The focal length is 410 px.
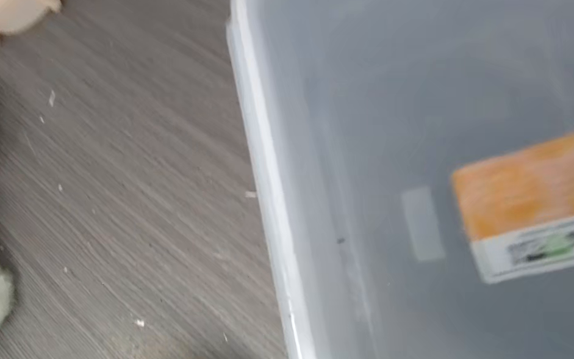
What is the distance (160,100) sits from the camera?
0.282 m

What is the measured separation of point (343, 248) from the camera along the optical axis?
24.0 cm

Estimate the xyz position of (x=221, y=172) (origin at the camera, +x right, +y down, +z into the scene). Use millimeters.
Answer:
(-45, -4, 265)

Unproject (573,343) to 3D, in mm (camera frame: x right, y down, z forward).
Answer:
(128, 72, 212)

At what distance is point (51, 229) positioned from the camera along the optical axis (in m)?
0.288

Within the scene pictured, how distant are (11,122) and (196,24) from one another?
178 millimetres

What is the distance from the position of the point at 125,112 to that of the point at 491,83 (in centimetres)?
22.6

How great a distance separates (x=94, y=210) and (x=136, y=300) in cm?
7.1

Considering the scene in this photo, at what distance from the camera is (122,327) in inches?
10.36

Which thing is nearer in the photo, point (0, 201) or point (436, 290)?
point (436, 290)

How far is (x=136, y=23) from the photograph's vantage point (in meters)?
0.296

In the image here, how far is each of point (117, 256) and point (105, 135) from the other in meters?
0.085

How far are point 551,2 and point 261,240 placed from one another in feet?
0.610

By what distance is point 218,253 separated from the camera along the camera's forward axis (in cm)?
25.6

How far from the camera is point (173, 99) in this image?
11.03 inches

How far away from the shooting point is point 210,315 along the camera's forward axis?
0.824ft

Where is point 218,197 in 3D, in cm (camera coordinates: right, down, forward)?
(-4.6, 1.1, 26.2)

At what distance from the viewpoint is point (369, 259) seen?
0.775 ft

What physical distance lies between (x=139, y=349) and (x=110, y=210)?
94 mm
